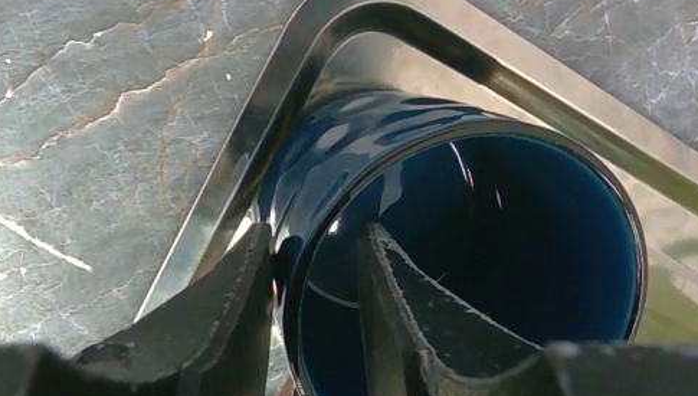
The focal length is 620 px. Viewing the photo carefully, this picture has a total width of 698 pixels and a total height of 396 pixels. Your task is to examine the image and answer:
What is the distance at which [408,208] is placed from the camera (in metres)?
0.21

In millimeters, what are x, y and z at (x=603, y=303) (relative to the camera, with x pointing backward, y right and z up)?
(-158, 63, -26)

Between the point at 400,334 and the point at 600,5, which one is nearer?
the point at 400,334

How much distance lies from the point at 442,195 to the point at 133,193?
103 mm

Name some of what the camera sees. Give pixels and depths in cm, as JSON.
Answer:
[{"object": "shiny silver tray", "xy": [406, 3], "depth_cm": 19.9}]

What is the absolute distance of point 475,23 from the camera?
20.7cm

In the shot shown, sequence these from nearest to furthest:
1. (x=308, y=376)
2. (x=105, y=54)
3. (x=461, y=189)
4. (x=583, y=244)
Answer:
(x=308, y=376) < (x=583, y=244) < (x=105, y=54) < (x=461, y=189)

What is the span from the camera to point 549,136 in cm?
13.9

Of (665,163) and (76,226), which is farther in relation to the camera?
(665,163)

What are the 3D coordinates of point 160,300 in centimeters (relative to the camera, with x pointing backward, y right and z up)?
(-21.1, -6.4, -3.5)

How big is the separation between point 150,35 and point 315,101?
57mm

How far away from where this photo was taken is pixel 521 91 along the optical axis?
225mm

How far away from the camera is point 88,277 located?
206 mm

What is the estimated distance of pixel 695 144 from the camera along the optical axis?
10.13 inches

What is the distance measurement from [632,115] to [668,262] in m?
0.07

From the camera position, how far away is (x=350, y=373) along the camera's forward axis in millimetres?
162

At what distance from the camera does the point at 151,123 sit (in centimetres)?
19.7

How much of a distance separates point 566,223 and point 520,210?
22 millimetres
